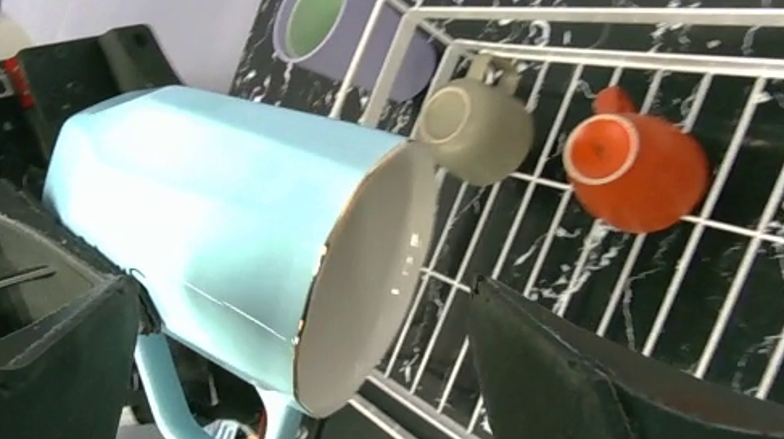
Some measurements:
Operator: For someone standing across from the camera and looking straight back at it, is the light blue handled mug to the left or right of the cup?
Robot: Right.
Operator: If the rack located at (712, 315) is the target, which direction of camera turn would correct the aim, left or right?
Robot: Right.
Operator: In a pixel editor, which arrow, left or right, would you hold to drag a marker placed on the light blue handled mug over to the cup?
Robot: Right.
